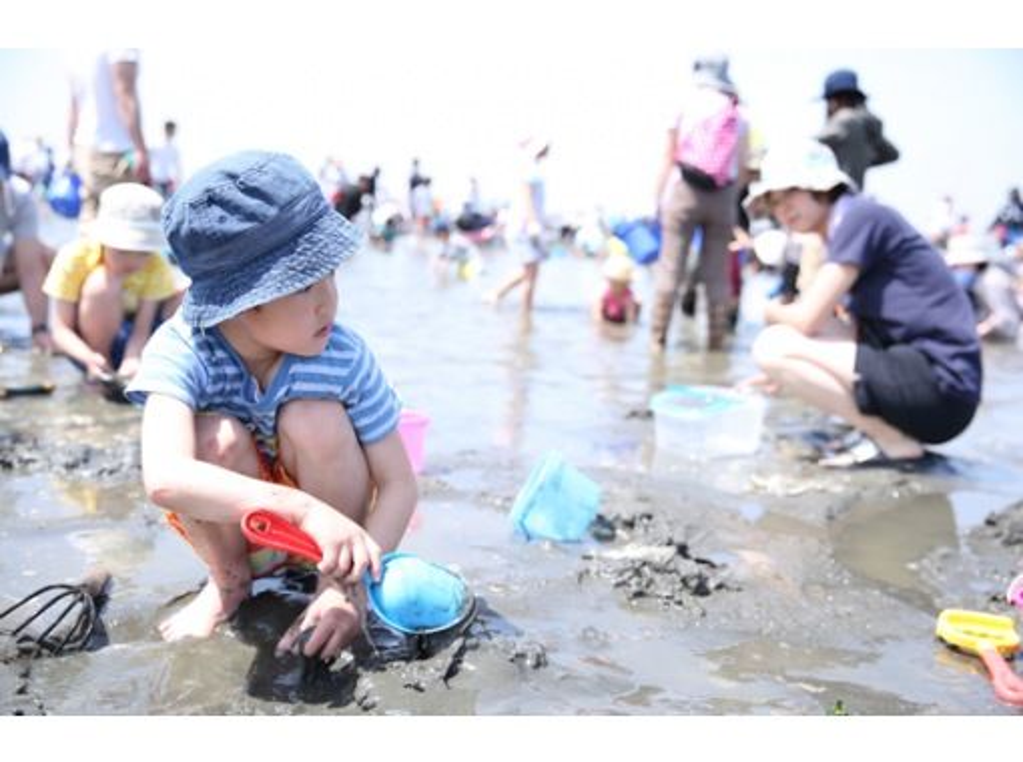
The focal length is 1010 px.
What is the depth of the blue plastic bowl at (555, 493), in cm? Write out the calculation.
Edge pixels: (572, 464), (525, 539)
True size: about 25.1 cm
Size in pixels = sqrt((572 - 525)^2 + (539 - 464)^2) = 89 px
Depth = focal length * true size / size in pixels = 1010 * 25.1 / 89 = 284.8 cm
